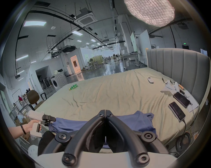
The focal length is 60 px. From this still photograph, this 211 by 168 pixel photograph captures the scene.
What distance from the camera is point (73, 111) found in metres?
0.456

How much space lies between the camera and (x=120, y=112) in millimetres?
358

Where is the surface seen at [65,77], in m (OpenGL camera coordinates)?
(-2.016, 0.326, -2.716)

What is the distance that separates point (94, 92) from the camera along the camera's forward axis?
0.679m

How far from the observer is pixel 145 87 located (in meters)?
0.508

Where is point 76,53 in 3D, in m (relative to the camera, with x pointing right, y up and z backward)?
(-3.580, 3.763, -6.595)

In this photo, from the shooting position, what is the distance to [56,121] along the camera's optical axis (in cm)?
35.3

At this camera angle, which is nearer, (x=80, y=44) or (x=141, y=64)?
(x=141, y=64)

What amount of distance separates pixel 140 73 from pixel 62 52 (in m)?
9.033

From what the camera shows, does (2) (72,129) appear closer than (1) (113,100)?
Yes

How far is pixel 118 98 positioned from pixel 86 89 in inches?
18.64

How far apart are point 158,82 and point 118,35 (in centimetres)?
803.5

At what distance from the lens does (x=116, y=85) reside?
2.323 feet

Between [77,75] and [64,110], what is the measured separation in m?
5.722

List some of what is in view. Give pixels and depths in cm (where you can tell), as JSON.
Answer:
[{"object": "shirt", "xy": [136, 120]}, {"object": "padded headboard", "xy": [177, 70]}, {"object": "remote", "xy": [150, 79], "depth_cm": 58.3}]

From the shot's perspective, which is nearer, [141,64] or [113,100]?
[113,100]

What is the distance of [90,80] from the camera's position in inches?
44.92

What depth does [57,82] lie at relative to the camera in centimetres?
226.6
